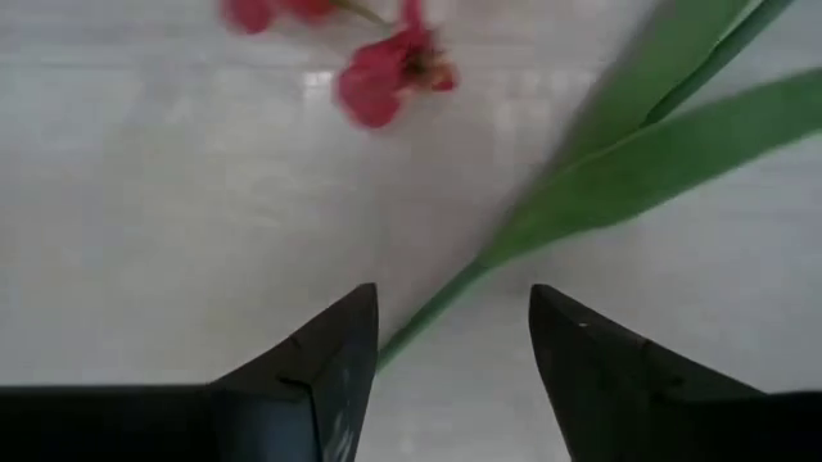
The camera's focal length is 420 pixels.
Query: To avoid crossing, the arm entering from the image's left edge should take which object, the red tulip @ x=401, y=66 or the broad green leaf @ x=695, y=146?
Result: the red tulip
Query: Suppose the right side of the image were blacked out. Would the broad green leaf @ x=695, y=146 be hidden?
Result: yes
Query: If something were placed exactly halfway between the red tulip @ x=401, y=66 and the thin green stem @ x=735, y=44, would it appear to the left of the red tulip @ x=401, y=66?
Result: no
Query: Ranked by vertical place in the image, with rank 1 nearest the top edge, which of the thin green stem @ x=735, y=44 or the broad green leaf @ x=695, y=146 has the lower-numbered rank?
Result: the thin green stem
